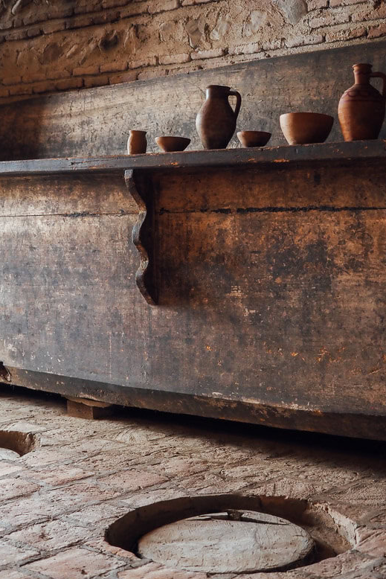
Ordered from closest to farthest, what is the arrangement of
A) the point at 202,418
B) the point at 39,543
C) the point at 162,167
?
the point at 39,543, the point at 162,167, the point at 202,418

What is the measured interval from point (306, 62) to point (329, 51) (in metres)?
0.14

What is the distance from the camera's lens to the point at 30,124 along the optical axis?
17.8 ft

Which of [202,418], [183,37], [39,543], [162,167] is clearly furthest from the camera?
[183,37]

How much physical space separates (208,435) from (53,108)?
268 centimetres

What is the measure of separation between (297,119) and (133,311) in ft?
4.67

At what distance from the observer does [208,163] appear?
349 centimetres

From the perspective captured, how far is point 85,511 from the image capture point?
290cm

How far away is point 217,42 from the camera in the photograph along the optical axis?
5.12 meters

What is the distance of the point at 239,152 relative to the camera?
3.37m

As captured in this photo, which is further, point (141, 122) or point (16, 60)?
point (16, 60)

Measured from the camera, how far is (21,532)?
2701mm

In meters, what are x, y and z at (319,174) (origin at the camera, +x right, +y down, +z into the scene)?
(0.58, -0.53, 3.38)

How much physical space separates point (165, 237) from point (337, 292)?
103 centimetres

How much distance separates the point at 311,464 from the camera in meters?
3.50

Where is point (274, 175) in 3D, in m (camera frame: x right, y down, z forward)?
(0.39, -0.55, 3.52)

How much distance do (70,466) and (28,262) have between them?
154 centimetres

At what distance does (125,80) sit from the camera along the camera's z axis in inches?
218

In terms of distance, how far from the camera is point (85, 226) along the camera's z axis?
4275 mm

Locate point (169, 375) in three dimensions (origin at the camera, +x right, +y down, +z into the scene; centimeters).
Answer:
(-12, 46, 393)

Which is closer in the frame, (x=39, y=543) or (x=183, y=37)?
(x=39, y=543)

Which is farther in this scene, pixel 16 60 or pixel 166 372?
pixel 16 60

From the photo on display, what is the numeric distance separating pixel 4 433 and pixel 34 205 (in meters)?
1.39
